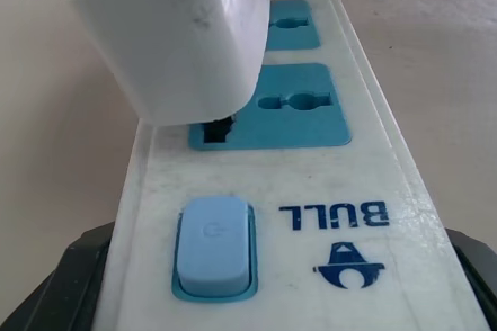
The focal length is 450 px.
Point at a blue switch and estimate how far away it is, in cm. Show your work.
Pixel: (215, 266)
Edge pixels: (177, 248), (253, 248)
Size in pixels = 253 - 177 = 76 px
Actual size ≈ 1.2 cm
Depth = focal length × actual size / size in pixels = 450 × 1.2 / 76 = 7.1 cm
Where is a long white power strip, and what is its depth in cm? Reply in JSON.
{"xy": [361, 329], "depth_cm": 6.1}
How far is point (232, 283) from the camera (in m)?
0.07
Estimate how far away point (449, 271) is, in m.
0.07
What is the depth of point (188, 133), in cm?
9.3
